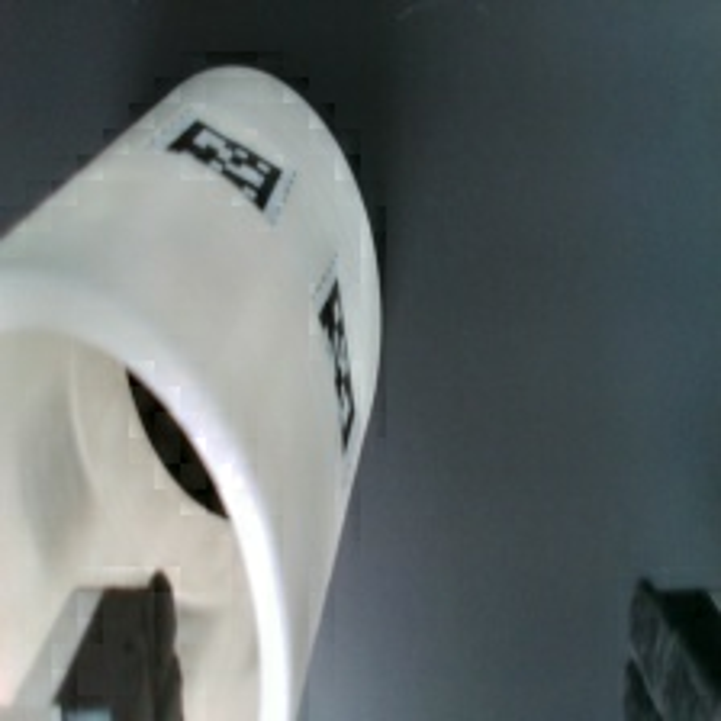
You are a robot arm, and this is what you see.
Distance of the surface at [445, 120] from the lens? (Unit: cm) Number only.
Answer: 15.6
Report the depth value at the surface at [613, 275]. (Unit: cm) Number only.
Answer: 16.3
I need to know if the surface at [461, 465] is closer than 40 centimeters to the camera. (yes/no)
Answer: yes
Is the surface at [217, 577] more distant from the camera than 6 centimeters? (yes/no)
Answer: yes
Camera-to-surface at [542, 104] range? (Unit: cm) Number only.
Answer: 15.5
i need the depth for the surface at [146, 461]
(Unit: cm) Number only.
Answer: 16.2
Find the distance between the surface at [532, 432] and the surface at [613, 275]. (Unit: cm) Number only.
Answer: 3.8
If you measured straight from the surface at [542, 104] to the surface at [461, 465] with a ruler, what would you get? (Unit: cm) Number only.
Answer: 7.0
